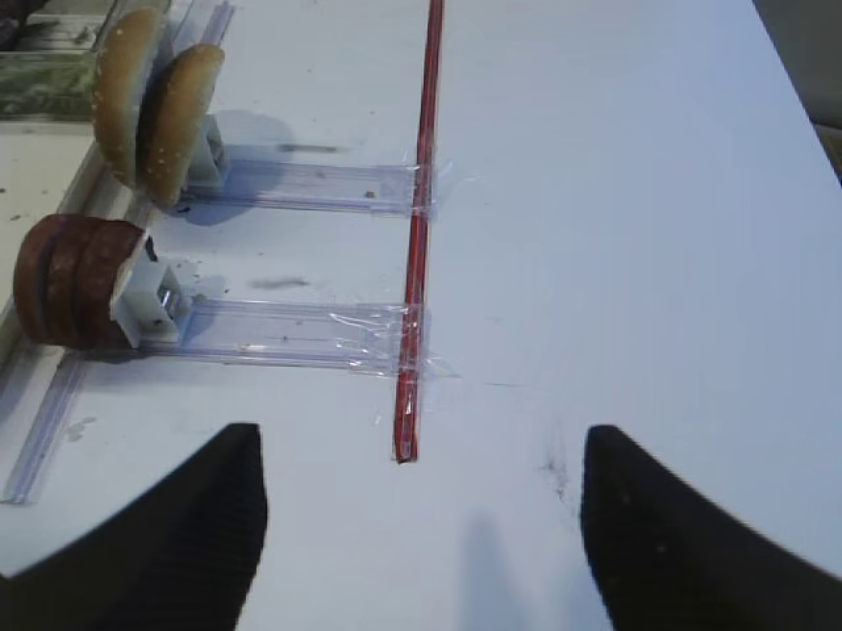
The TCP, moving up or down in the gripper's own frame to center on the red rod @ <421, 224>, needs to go 2.8 centimetres down.
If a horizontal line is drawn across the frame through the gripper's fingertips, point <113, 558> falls below it.
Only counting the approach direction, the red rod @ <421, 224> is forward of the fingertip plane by 27.5 centimetres.
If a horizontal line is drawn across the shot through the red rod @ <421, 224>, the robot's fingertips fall below it.
